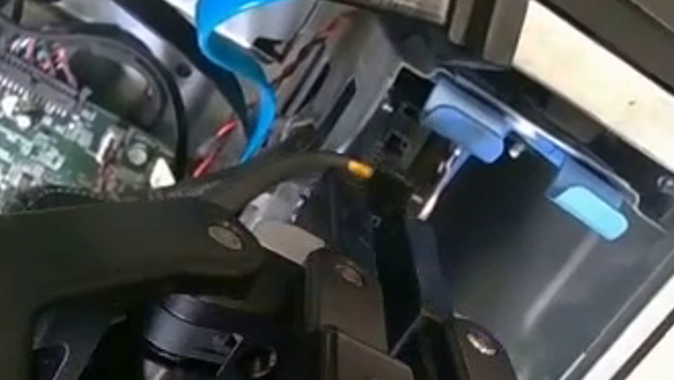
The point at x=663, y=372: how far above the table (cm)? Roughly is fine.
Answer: Around 0 centimetres.
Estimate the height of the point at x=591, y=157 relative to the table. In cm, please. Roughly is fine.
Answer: Around 15 centimetres.
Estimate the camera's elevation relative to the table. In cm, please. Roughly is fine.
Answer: Around 30 centimetres.
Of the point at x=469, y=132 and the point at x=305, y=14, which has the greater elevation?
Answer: The point at x=469, y=132.
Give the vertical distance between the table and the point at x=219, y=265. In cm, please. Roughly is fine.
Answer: Around 21 centimetres.
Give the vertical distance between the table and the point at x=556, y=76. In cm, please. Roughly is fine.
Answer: Around 17 centimetres.
